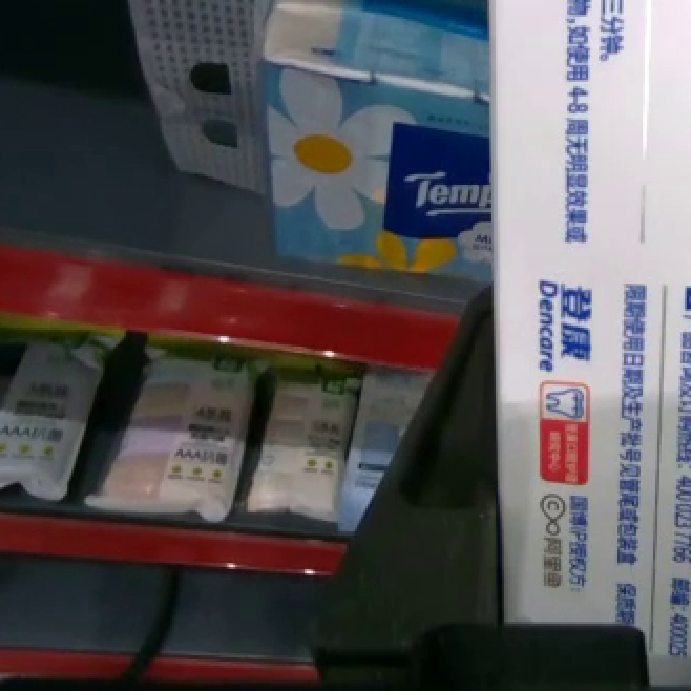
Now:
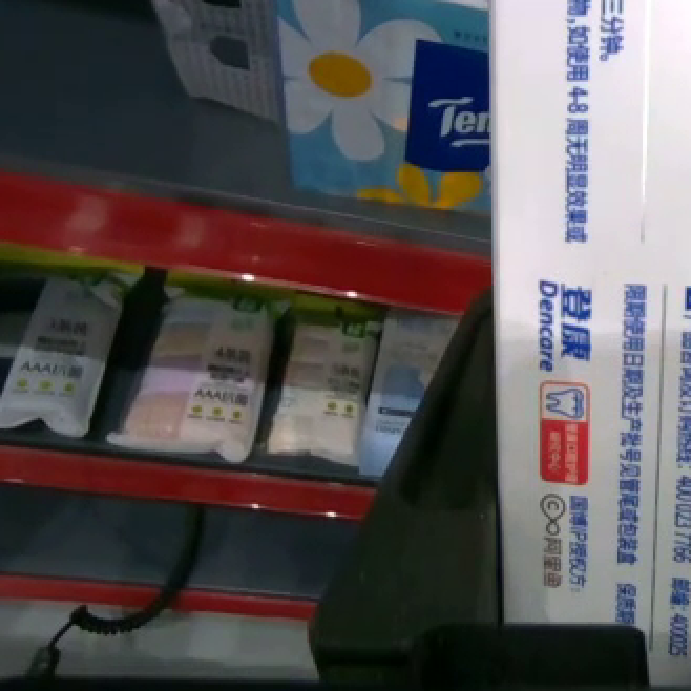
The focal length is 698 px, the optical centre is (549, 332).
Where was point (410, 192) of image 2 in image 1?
[388, 257]
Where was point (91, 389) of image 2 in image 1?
[70, 452]
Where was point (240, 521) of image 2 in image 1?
[216, 583]
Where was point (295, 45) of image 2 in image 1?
[281, 128]
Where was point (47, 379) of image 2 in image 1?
[26, 442]
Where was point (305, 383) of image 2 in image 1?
[285, 440]
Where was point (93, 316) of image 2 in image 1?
[74, 379]
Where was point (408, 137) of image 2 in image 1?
[386, 208]
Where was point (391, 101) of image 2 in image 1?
[370, 177]
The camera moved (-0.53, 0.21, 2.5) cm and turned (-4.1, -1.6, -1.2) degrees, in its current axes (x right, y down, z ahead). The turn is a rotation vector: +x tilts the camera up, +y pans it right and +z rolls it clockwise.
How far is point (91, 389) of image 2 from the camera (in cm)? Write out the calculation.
Same point in image 1: (70, 452)
Lens distortion: small
Without the rotation = (70, 452) rotated by (4.1, 1.6, 1.2) degrees = (100, 390)
Parallax in x = 100 - 91 = 9 px, too small to triangulate
Estimated depth ≈ 69.9 cm
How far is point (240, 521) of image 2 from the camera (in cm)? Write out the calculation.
Same point in image 1: (216, 583)
Lens distortion: small
Without the rotation = (216, 583) rotated by (4.1, 1.6, 1.2) degrees = (242, 519)
Parallax in x = 242 - 240 = 2 px, too small to triangulate
Estimated depth ≈ 106.7 cm
